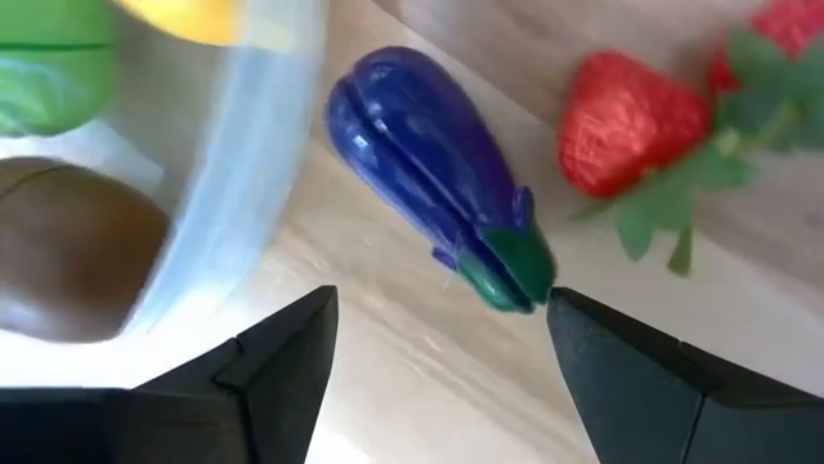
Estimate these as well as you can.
Query: what's the in-plane offset to the brown kiwi from the tool tip's line
(in m) Digits only. Count left and up as positive.
Result: 0.099, 0.020
Query: State the gripper-frame displacement from the fingertips to the strawberry at (636,116). (in m) Digits only. Use signs: + is left and up and forward.
Result: -0.034, 0.049, -0.010
Query: Please estimate how far the brown kiwi lies ahead of the gripper tips along its pointing axis. (in m) Digits only.
Result: 0.008
